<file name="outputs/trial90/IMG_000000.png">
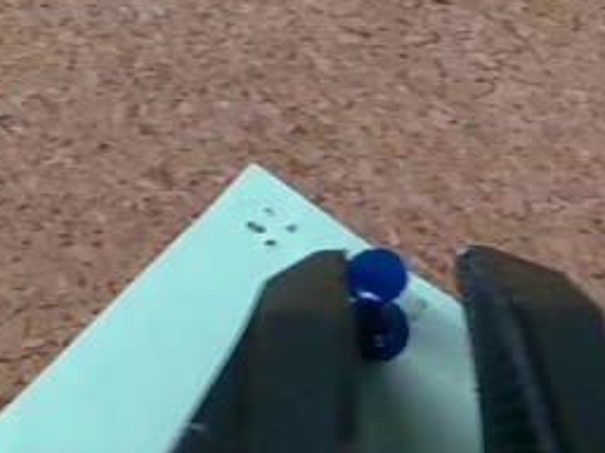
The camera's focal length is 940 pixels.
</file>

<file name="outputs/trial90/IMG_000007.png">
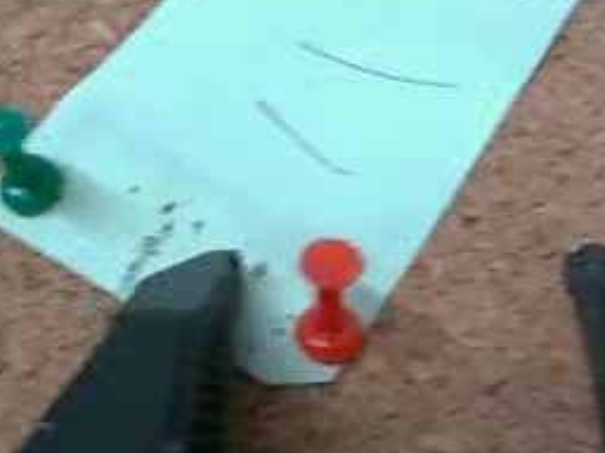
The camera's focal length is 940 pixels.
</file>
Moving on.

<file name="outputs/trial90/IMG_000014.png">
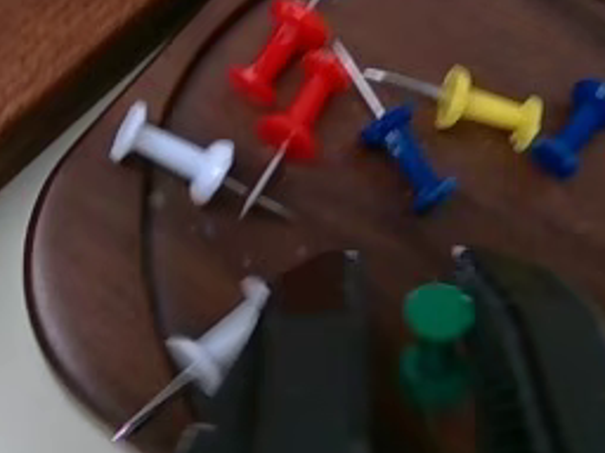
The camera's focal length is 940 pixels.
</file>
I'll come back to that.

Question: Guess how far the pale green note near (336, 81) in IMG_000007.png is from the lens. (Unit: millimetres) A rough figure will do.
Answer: ~124mm

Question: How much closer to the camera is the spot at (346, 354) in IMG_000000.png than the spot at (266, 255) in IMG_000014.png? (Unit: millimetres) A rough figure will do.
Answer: 39mm

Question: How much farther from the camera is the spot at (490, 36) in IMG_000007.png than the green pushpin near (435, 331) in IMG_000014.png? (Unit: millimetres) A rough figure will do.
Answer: 30mm

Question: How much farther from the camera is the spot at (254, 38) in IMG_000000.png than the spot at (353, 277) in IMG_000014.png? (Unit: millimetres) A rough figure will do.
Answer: 34mm

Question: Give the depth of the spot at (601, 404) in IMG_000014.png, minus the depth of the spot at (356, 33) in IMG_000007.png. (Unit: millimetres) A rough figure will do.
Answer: -61mm

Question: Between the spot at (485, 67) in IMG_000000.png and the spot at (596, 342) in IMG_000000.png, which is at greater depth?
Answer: the spot at (485, 67) in IMG_000000.png

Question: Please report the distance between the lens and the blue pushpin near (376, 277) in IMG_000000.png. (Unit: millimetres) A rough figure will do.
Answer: ~99mm

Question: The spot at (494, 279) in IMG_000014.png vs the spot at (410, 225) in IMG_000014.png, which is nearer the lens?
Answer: the spot at (494, 279) in IMG_000014.png

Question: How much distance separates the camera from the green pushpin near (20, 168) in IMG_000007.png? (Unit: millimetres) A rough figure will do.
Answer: ~110mm

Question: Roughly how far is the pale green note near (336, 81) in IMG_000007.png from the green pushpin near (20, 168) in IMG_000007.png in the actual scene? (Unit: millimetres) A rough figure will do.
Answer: ~42mm

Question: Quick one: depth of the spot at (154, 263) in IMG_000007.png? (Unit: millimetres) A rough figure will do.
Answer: ~109mm

